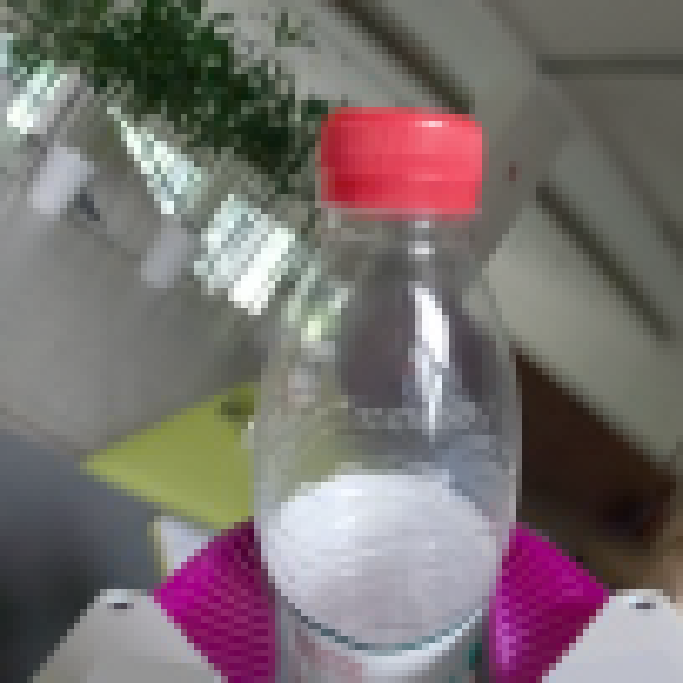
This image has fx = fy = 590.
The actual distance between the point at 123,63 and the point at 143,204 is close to 1.90 m.
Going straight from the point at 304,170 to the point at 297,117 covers 0.37 m.
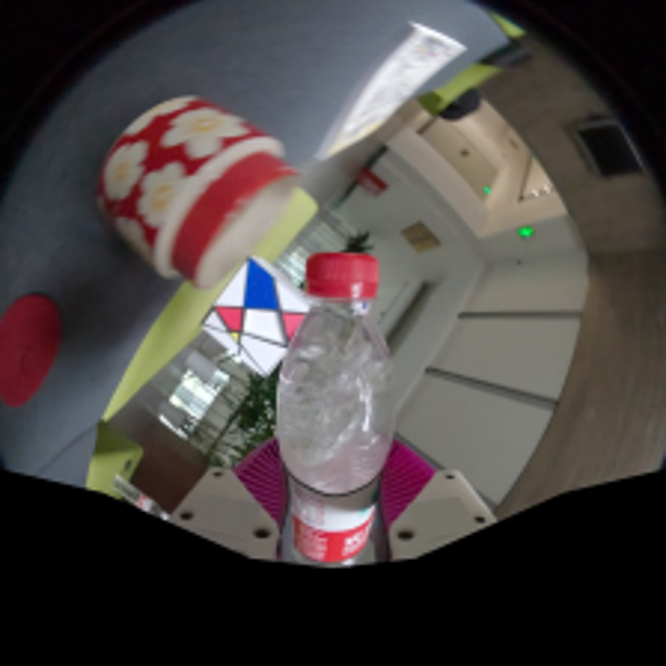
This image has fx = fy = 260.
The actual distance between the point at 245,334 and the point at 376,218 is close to 5.69 m.
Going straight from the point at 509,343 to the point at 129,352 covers 3.83 m.
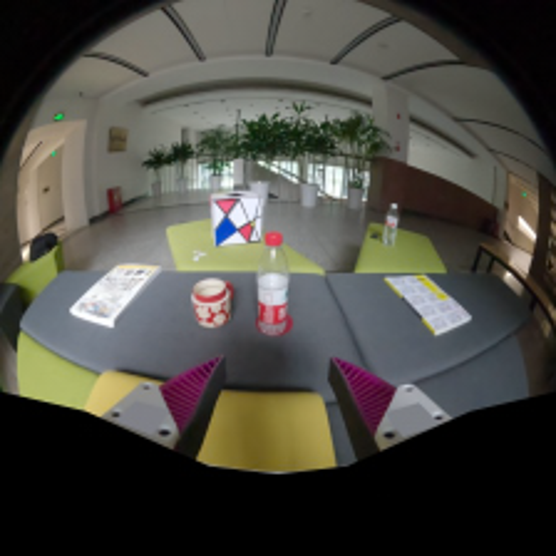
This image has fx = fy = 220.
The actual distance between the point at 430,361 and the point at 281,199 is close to 4.23 m.
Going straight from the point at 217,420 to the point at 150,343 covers 0.27 m.
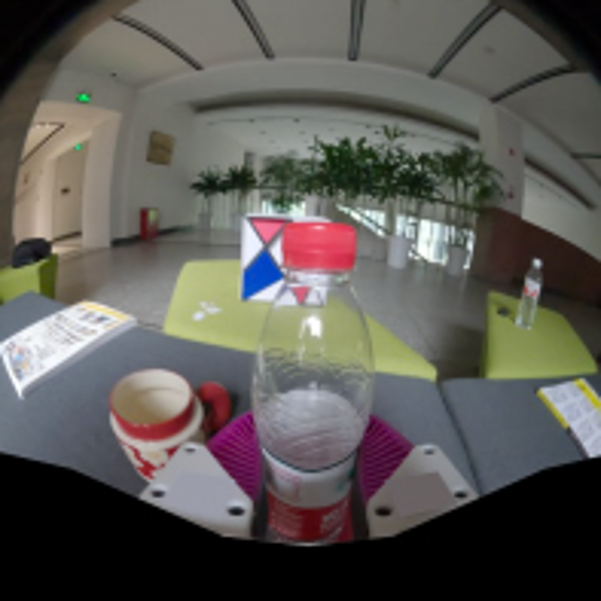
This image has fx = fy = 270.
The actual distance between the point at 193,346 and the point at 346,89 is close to 5.06 m.
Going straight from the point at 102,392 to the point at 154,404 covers 0.18 m.
